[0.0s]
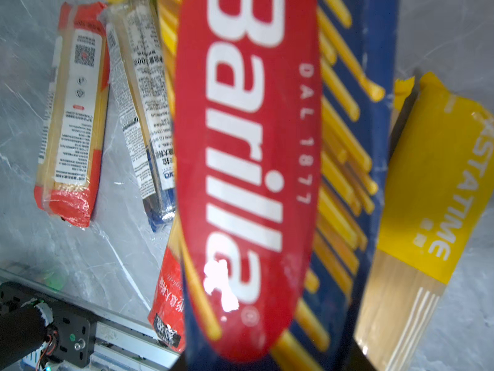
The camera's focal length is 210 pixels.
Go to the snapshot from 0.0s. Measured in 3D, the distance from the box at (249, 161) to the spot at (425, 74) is 22.0 cm.
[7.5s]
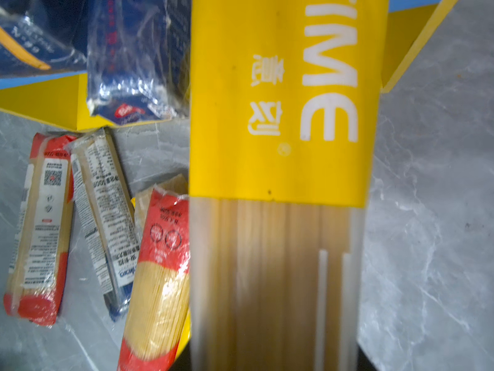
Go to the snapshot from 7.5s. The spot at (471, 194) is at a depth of 22.0 cm.
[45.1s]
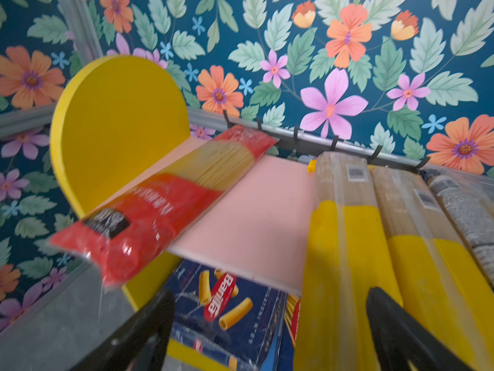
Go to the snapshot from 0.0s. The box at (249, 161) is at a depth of 4.9 cm.
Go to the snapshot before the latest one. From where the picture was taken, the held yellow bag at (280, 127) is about 5.6 cm away.
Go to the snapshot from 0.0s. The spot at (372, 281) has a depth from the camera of 16.5 cm.
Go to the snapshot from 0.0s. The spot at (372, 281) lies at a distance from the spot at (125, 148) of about 33.5 cm.
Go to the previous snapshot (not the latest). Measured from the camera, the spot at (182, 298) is 26.6 cm away.
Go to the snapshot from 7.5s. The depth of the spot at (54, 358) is 38.1 cm.
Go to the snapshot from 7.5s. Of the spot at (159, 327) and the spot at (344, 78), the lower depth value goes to the spot at (344, 78).
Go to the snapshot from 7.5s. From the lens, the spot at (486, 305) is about 21.0 cm away.
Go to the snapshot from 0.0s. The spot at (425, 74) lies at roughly 16.9 cm from the camera.
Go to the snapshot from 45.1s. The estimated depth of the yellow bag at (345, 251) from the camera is 17.1 cm.
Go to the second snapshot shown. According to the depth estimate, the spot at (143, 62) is 13.6 cm from the camera.
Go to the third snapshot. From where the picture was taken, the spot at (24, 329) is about 54.6 cm away.
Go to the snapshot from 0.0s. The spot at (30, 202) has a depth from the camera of 38.2 cm.
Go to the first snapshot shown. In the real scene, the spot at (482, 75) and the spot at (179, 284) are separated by 34.7 cm, point to point.
